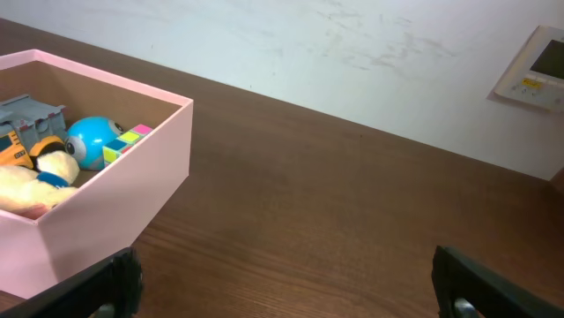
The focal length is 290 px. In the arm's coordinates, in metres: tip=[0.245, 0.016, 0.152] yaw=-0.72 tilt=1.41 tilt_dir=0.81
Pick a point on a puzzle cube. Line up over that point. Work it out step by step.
Puzzle cube: at (120, 145)
Going straight down, the gripper lands: below the picture
Offset right in the picture ≈ -0.140 m
Offset up in the picture ≈ 0.181 m
Picture right, in the arm's axes = (cos(yaw), sin(yaw)) = (cos(-0.72), sin(-0.72)) = (0.752, -0.659)
Picture up, in the arm's axes = (-sin(yaw), cos(yaw)) = (0.659, 0.752)
Move = offset right × picture right + offset up × picture up = -0.140 × (0.752, -0.659) + 0.181 × (0.659, 0.752) = (0.014, 0.228) m
New position = tip + move = (0.245, 0.016) + (0.014, 0.228) = (0.259, 0.244) m
Length of the move = √(0.014² + 0.228²) = 0.228 m
Lined up before the move (within 0.02 m)? 0.228 ≥ 0.02, so no
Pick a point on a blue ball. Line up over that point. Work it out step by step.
Blue ball: at (94, 131)
Going straight down, the gripper lands: below the picture
Offset right in the picture ≈ -0.175 m
Offset up in the picture ≈ 0.201 m
Picture right, in the arm's axes = (cos(yaw), sin(yaw)) = (cos(-0.72), sin(-0.72)) = (0.752, -0.659)
Picture up, in the arm's axes = (-sin(yaw), cos(yaw)) = (0.659, 0.752)
Move = offset right × picture right + offset up × picture up = -0.175 × (0.752, -0.659) + 0.201 × (0.659, 0.752) = (0.001, 0.266) m
New position = tip + move = (0.245, 0.016) + (0.001, 0.266) = (0.246, 0.282) m
Length of the move = √(0.001² + 0.266²) = 0.266 m
Lined up before the move (within 0.02 m)? 0.266 ≥ 0.02, so no
